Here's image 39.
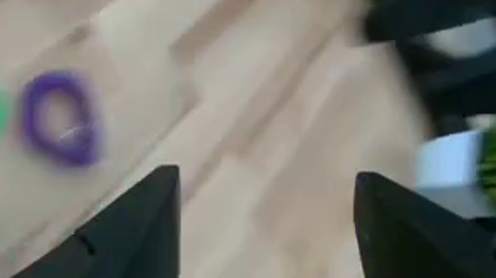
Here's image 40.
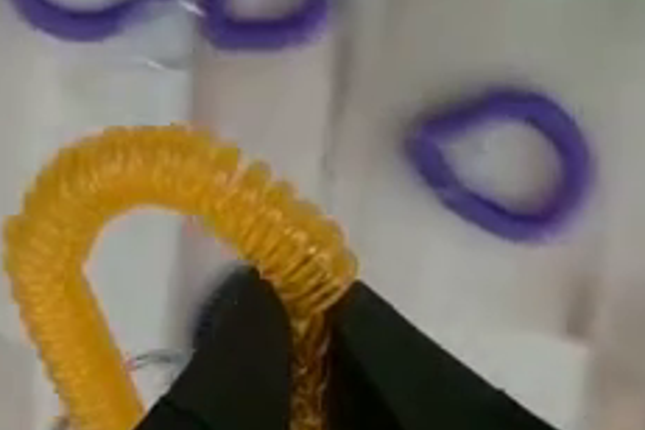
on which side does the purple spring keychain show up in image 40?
right
